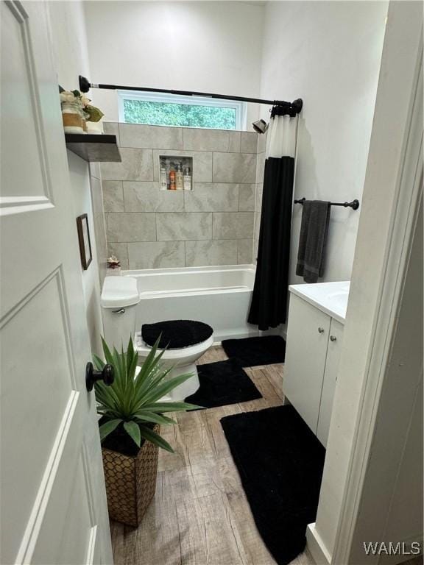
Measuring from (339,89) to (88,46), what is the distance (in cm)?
226

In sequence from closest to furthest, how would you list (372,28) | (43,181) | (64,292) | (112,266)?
(43,181) → (64,292) → (372,28) → (112,266)

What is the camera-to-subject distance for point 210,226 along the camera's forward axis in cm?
329

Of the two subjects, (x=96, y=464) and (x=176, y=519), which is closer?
(x=96, y=464)

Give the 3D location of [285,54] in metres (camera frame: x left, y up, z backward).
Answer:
(-0.65, 2.02, -2.56)

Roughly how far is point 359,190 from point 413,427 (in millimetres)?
1438

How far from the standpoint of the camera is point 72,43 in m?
1.63

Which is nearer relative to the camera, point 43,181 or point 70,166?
point 43,181

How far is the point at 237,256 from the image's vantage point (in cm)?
347

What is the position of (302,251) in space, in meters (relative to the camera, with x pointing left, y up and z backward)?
(-0.72, 0.24, -2.29)

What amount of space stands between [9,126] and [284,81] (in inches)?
114

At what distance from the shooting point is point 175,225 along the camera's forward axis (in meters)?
3.21

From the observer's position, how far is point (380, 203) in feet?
2.50

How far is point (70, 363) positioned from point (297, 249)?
7.45 feet

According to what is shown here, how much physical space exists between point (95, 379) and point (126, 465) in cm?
56

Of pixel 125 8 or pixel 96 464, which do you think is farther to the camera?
pixel 125 8

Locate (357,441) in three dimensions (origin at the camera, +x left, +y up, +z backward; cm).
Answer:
(-45, -49, -89)

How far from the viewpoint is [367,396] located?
0.84 metres

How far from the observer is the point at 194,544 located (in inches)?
46.7

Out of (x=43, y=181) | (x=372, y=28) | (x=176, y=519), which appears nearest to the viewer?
(x=43, y=181)

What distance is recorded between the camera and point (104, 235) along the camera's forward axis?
2854mm

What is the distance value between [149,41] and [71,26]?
1459 millimetres

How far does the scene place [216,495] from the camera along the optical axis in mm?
1380
